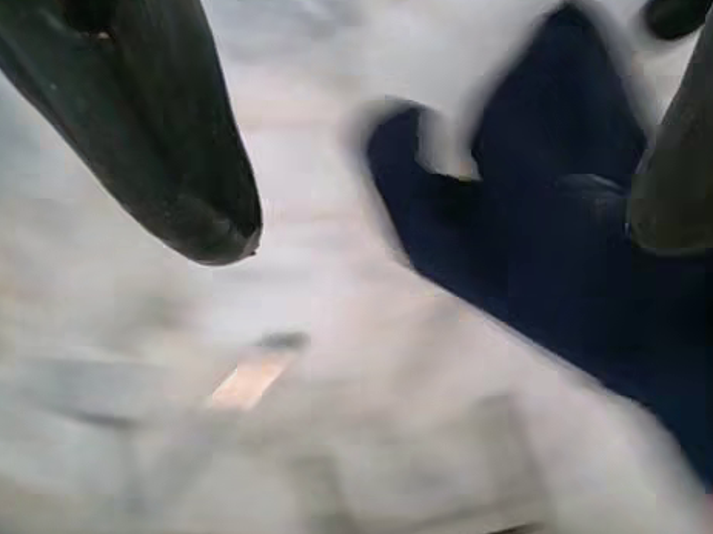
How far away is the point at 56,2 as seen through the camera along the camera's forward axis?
0.253 feet

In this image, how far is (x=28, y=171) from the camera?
3.023 feet

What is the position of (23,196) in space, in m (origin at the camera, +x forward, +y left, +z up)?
(0.939, 0.483, 0.103)

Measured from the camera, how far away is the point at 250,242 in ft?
0.354

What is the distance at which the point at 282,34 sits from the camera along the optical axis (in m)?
0.788

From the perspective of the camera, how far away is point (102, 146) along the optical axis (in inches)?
2.75

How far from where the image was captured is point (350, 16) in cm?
77.0

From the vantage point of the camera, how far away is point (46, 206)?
3.087 ft

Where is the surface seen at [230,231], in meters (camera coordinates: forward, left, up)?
(0.095, 0.019, 0.005)

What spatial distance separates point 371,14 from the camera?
0.767m

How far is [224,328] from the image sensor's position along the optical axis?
1.006m
